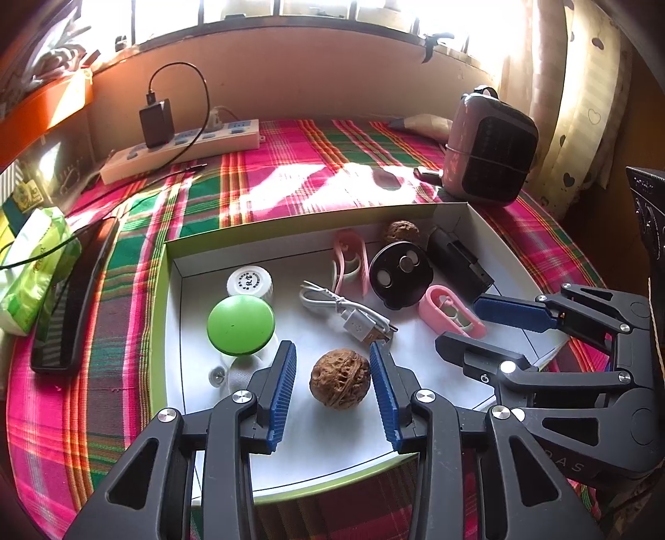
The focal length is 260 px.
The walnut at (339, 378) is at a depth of 10.7 cm.
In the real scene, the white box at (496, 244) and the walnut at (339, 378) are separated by 16.5 cm, point to point.
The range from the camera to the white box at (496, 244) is 17.7 cm.
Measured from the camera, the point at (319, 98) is 40.2 cm away.
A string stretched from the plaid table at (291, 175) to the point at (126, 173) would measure 25.7 cm.
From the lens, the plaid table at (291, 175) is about 25.6 cm away.
